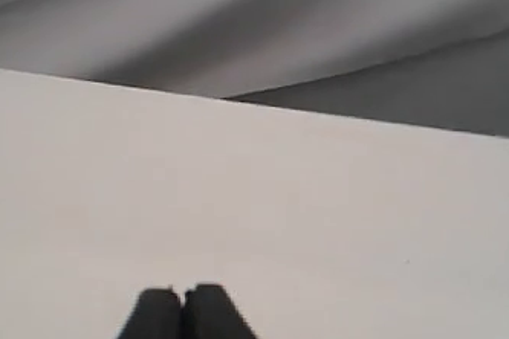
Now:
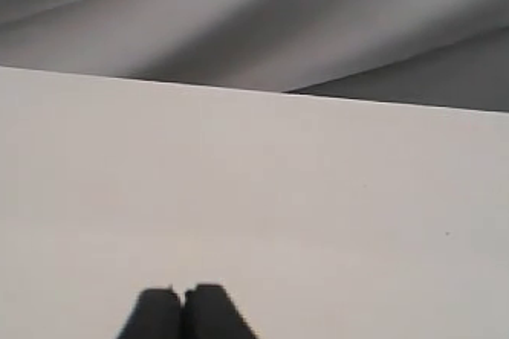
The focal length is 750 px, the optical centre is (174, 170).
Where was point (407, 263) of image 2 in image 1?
[369, 291]
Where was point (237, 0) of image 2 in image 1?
[216, 0]
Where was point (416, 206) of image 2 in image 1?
[381, 230]
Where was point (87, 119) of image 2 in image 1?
[63, 123]
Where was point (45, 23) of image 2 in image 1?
[22, 14]
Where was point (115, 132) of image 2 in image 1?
[90, 137]
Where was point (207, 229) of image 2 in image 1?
[177, 248]
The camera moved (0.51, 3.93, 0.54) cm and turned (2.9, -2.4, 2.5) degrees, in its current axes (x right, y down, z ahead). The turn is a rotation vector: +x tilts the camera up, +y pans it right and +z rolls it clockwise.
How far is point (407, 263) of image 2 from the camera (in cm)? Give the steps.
Same point in image 1: (369, 291)
Lens distortion: small
With the camera's turn undone = (369, 291) rotated by (-2.9, 2.4, -2.5) degrees = (411, 322)
Parallax in y = 322 - 263 = 59 px
Pixels from centre = 322 - 170 = 152 px
Depth = (focal length * move down - pixels from centre * move ahead) / parallax = (750 * 3.93 - 152 * 0.54) / 59 = (2947.5 - 82.08) / 59 = 2865.42 / 59 = 48.6 cm
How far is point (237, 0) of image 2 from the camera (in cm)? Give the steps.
Same point in image 1: (216, 0)
Lens distortion: small
With the camera's turn undone = (216, 0) rotated by (-2.9, 2.4, -2.5) degrees = (240, 37)
Parallax in y = 37 - 0 = 37 px
Pixels from centre = 37 - 170 = -133 px
Depth = (focal length * move down - pixels from centre * move ahead) / parallax = (750 * 3.93 - (-133) * 0.54) / 37 = (2947.5 - (-71.82)) / 37 = 3019.32 / 37 = 81.6 cm
